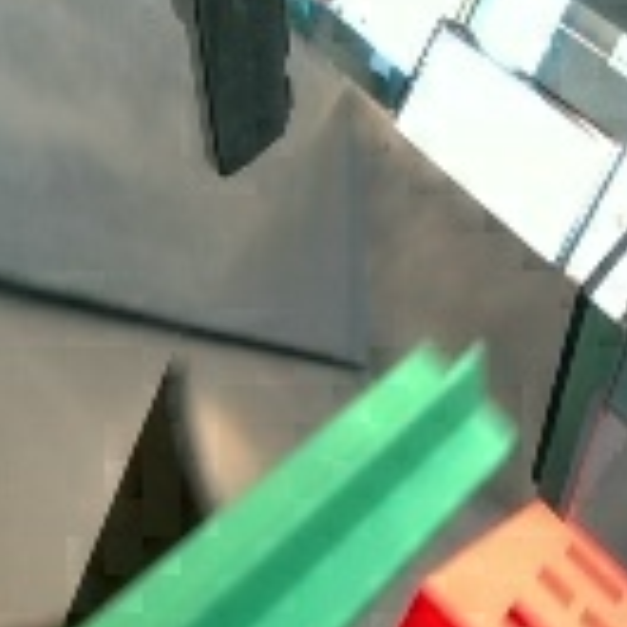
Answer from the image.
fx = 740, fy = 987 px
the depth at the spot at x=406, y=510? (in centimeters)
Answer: 17.2 cm.
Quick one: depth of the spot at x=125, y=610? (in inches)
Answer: 5.9 in.
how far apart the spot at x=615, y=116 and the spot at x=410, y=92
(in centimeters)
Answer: 85.6 cm.
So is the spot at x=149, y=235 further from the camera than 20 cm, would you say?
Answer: Yes.
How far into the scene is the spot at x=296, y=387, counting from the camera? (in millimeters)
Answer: 510 mm.
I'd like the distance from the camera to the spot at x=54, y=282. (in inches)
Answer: 15.1 in.
